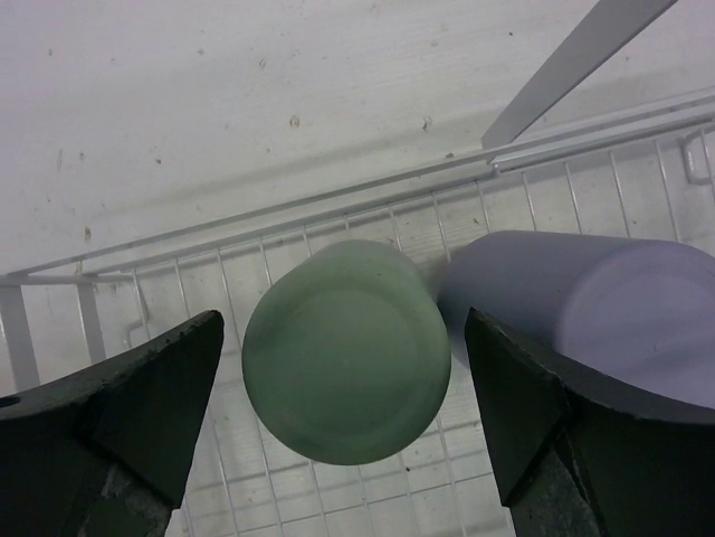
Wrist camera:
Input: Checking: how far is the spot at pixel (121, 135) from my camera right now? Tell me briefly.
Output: Around 301 mm.
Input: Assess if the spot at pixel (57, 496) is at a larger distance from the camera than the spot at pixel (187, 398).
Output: no
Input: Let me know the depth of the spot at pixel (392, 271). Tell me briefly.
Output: Depth: 125 mm.
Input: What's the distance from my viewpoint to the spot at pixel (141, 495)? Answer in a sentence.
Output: The spot at pixel (141, 495) sits about 100 mm away.
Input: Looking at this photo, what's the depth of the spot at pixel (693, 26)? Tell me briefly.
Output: Roughly 294 mm from the viewpoint.
